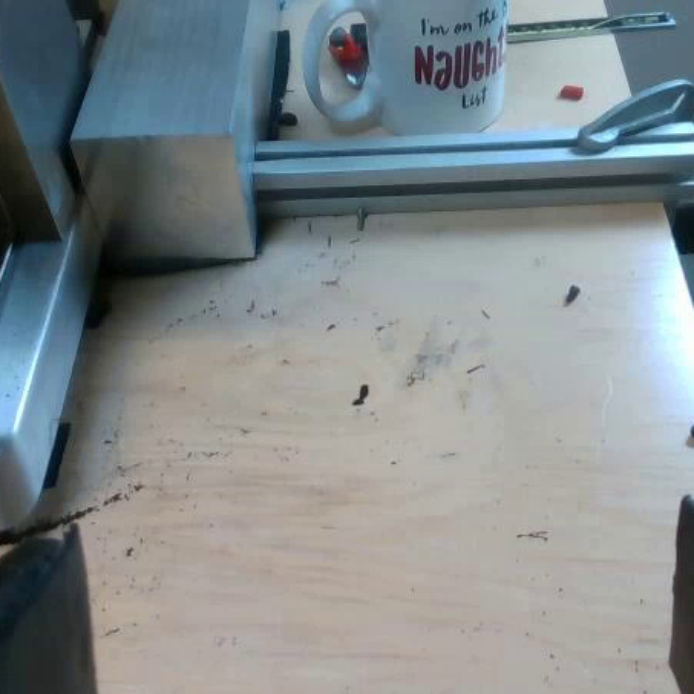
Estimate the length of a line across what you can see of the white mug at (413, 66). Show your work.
True span: about 11.4 cm
Edges: (304, 66), (504, 66)
Span in the image = 504 - 304 = 200 px
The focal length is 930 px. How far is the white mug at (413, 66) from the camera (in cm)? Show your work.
Distance = focal length * true span / span in the image = 930 * 11.4 / 200 = 53.0 cm
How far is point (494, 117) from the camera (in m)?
0.56
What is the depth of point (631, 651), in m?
0.34
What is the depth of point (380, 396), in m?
0.43
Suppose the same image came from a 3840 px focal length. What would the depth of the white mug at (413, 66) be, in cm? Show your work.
Distance = focal length * true span / span in the image = 3840 * 11.4 / 200 = 218.9 cm
